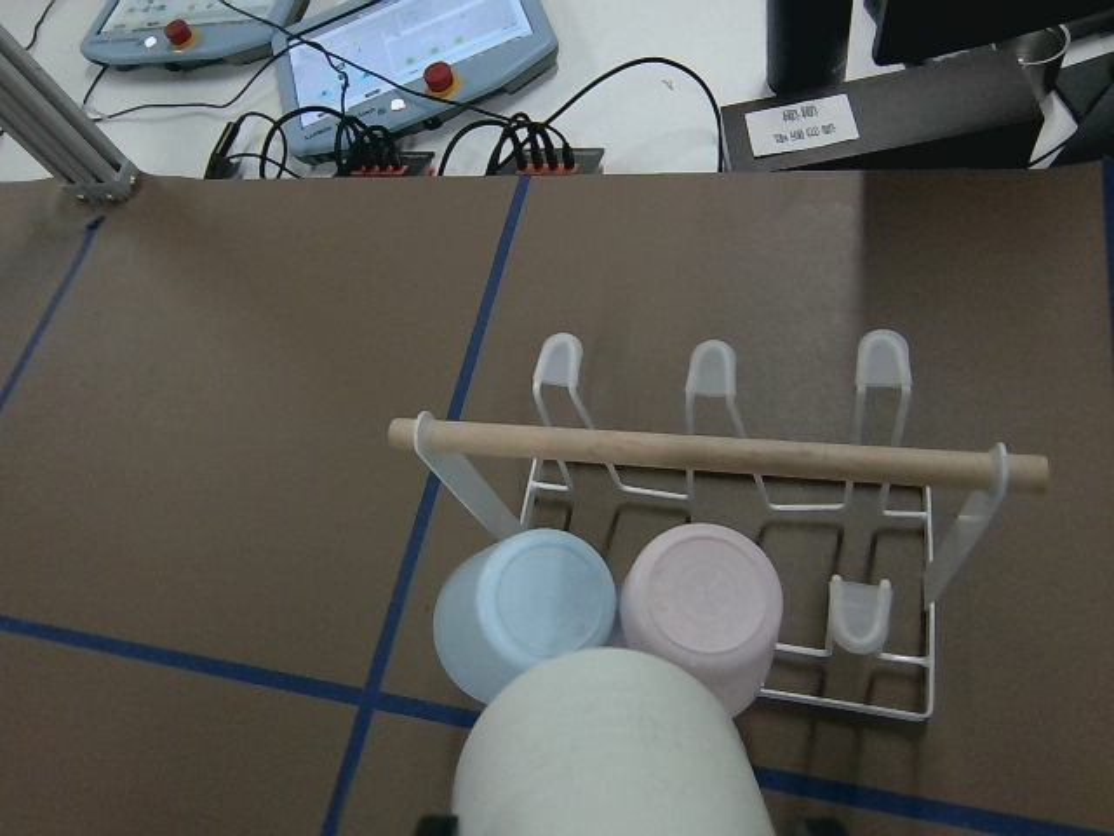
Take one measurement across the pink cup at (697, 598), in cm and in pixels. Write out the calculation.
Physical size ≈ 5.8 cm
Edges: (637, 558), (773, 649)
Size in pixels = √((773 - 637)² + (649 - 558)²) = 164 px
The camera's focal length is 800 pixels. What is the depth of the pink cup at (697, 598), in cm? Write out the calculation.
Depth = focal length × physical size / size in pixels = 800 × 5.8 / 164 = 28.3 cm
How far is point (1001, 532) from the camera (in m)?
0.433
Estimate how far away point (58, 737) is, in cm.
50.6
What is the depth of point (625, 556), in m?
0.475
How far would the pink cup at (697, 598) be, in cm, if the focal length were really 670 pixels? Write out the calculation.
Depth = focal length × physical size / size in pixels = 670 × 5.8 / 164 = 23.7 cm
